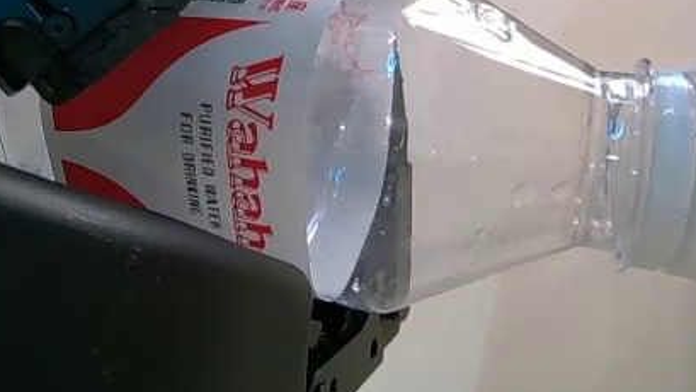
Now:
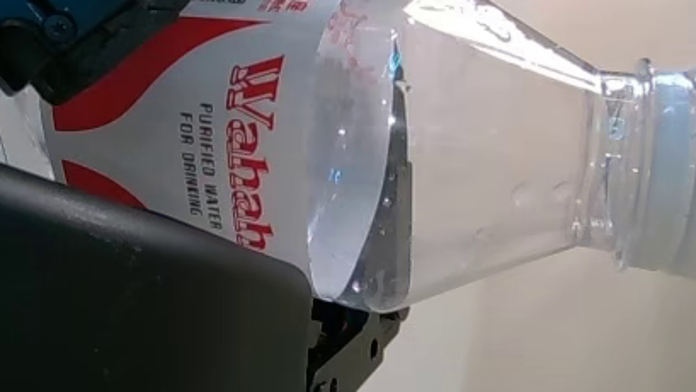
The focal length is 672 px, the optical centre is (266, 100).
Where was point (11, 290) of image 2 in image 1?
on the gripper
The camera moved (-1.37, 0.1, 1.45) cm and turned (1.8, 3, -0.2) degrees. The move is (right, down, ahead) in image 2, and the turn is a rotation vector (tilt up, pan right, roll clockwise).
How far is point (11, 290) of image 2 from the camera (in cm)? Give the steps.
Same point in image 1: it moves with the camera, so can't triangulate
Depth by eye ≈ 5.8 cm
